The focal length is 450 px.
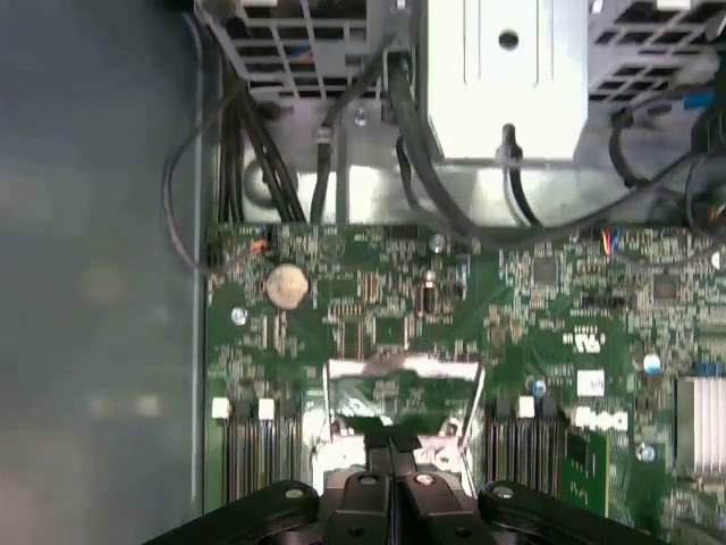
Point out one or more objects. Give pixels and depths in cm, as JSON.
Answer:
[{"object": "green board", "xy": [376, 305], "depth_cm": 21.5}, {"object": "cpu cover", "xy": [403, 365], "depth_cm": 21.4}]

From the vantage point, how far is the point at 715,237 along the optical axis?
209 millimetres

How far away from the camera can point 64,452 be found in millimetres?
118

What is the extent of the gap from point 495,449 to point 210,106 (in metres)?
0.21

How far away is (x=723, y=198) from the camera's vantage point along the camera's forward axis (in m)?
0.23

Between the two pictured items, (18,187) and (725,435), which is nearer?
(18,187)

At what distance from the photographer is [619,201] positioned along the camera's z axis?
0.20 m

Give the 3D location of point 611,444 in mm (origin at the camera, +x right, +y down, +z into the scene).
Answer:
(121, 80, 214)

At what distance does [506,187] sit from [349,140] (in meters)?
0.08

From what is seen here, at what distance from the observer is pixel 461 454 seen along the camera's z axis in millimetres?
207

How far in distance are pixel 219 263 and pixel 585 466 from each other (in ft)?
0.61

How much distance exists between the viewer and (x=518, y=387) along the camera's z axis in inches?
8.43

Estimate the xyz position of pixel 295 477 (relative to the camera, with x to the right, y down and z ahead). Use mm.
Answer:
(-31, 94, 212)

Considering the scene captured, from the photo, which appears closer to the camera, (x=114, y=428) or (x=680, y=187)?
(x=114, y=428)

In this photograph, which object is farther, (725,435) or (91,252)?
(725,435)

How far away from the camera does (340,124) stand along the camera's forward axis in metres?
0.23

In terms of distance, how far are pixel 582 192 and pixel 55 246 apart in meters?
0.23

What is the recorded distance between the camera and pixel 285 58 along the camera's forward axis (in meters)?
0.18
